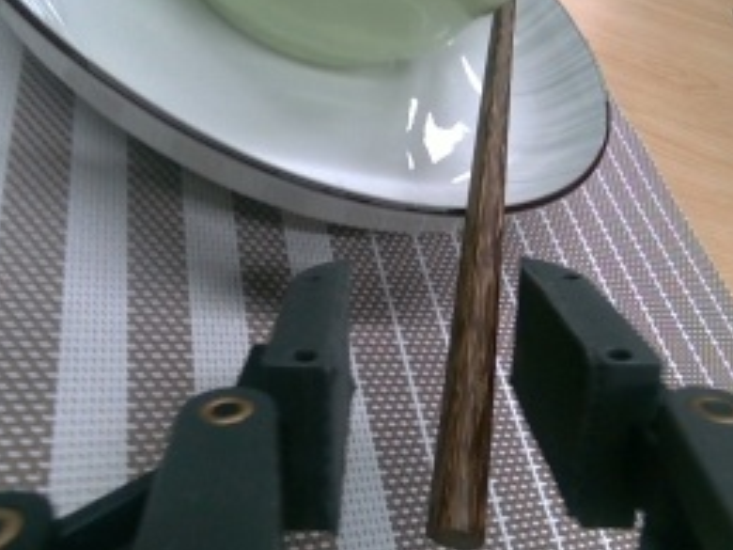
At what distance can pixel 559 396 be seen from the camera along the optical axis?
3.14 inches

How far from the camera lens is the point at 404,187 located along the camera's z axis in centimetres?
15.6

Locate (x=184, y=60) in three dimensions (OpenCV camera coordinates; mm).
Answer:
(-44, -52, 149)

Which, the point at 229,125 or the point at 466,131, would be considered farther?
the point at 466,131

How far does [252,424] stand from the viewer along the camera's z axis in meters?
0.064

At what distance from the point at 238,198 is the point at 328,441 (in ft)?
0.269

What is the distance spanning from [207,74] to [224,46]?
0.013 meters

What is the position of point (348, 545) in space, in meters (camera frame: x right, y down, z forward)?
(-0.003, 0.047, 0.106)

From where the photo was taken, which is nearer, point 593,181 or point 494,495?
point 494,495

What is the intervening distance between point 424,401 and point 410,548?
1.20 inches

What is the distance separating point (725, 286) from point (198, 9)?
195mm

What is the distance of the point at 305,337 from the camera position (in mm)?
77

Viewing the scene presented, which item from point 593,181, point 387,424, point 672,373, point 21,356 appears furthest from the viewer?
point 593,181

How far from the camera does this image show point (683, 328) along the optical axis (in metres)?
0.188

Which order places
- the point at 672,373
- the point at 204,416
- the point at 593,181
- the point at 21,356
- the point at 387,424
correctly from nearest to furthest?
the point at 204,416 < the point at 21,356 < the point at 387,424 < the point at 672,373 < the point at 593,181

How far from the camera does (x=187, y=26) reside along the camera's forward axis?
15.6 centimetres

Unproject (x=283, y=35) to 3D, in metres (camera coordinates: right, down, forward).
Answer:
(-0.021, -0.060, 0.154)

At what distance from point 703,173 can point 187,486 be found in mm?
269

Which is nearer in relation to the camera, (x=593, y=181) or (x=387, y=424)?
(x=387, y=424)

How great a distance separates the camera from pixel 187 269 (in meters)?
0.125

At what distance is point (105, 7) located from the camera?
0.147 metres

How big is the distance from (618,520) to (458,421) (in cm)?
2.5

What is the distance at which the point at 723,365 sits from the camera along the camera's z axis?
18.6 centimetres
